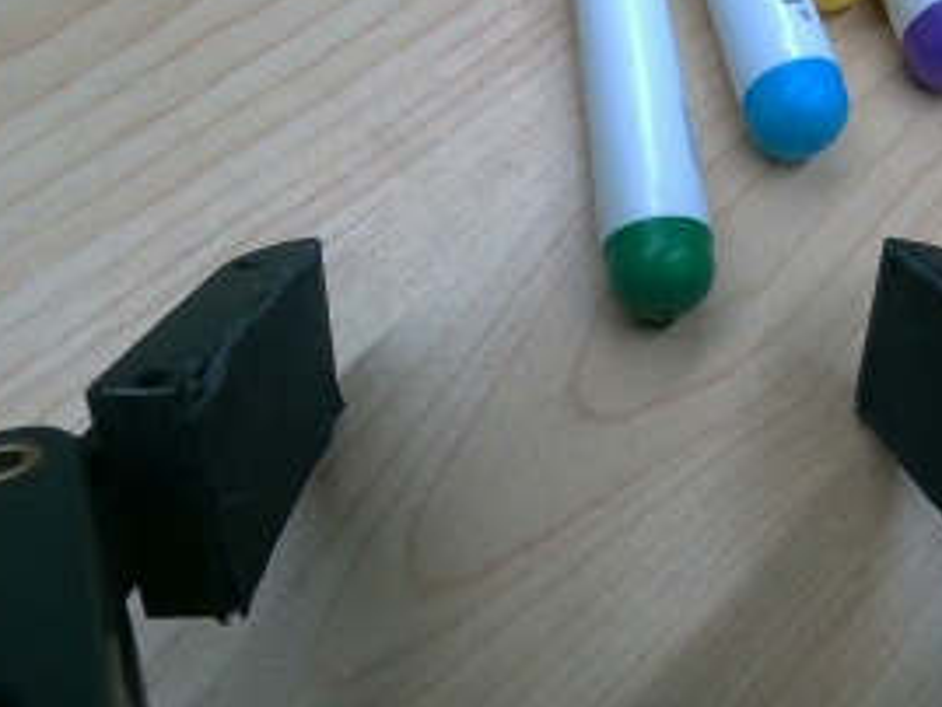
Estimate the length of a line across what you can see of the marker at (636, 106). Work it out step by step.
Physical span: about 1.4 cm
Endpoints: (585, 116), (681, 98)
Apparent span = sqrt((681 - 585)^2 + (116 - 98)^2) = 98 px
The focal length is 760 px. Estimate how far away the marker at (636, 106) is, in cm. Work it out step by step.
Distance from the camera = focal length * physical span / apparent span = 760 * 1.4 / 98 = 10.9 cm
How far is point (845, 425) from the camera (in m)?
0.102
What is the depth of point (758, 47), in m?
0.115
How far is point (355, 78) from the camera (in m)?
0.126
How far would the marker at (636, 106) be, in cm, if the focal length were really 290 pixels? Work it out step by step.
Distance from the camera = focal length * physical span / apparent span = 290 * 1.4 / 98 = 4.1 cm
